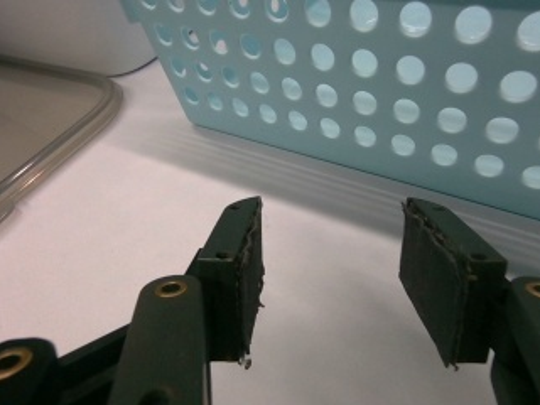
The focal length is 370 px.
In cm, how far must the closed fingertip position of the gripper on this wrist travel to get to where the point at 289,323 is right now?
3.6

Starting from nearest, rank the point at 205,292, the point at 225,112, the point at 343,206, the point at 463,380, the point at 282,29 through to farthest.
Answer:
the point at 205,292, the point at 463,380, the point at 282,29, the point at 343,206, the point at 225,112

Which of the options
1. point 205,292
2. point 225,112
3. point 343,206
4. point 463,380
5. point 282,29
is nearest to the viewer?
point 205,292

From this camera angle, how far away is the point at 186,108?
193 mm

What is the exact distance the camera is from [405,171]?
14.0 cm

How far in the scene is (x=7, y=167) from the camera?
0.674 ft

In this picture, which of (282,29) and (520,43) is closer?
(520,43)

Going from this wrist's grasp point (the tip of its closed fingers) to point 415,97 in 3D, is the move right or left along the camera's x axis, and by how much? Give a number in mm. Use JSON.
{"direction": "right", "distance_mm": 28}

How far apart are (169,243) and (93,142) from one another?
95 millimetres

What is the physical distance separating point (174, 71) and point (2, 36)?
18.7 cm

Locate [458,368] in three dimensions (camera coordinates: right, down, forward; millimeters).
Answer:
(53, 47, 99)

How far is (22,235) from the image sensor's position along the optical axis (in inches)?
6.75

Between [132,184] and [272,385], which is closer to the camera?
[272,385]

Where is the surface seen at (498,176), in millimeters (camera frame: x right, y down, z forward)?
(78, -9, 118)

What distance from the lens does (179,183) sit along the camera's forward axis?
0.17m

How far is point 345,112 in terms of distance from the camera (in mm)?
135

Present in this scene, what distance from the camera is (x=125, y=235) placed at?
16.0 cm

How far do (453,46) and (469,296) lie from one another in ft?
0.23

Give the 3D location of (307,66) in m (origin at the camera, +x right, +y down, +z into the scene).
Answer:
(0.014, -0.048, 0.129)

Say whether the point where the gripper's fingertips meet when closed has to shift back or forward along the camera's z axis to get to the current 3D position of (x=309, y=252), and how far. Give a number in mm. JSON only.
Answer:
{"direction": "forward", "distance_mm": 25}

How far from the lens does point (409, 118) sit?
12.2 cm

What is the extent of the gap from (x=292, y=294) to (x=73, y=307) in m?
0.08

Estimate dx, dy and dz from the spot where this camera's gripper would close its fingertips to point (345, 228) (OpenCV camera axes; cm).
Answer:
(1.1, 0.4, 2.8)

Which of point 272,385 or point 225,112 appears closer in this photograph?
point 272,385

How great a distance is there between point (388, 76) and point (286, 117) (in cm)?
5.1

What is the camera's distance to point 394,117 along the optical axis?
0.408ft

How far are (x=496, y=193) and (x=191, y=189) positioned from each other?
12.5 cm
